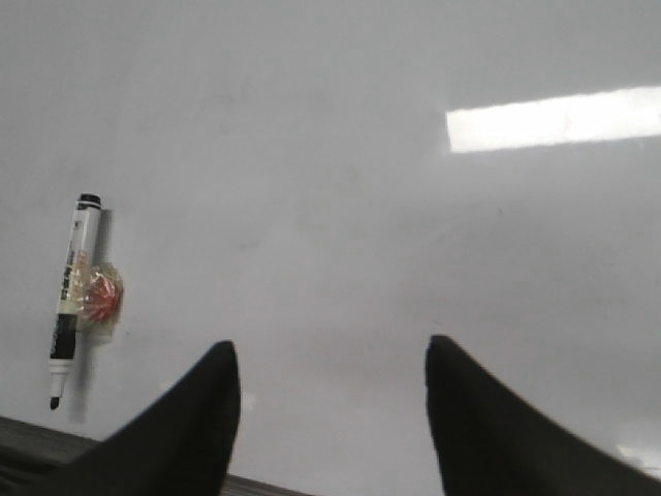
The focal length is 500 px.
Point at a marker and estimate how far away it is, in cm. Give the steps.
Pixel: (88, 206)
Edge pixels: (53, 409), (90, 195)
Size in pixels = √((90 - 53)² + (409 - 195)²) = 217 px
Actual size ≈ 14.3 cm
Depth = focal length × actual size / size in pixels = 500 × 14.3 / 217 = 32.9 cm
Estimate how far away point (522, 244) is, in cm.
25.3
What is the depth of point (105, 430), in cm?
32.7
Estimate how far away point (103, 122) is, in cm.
38.1
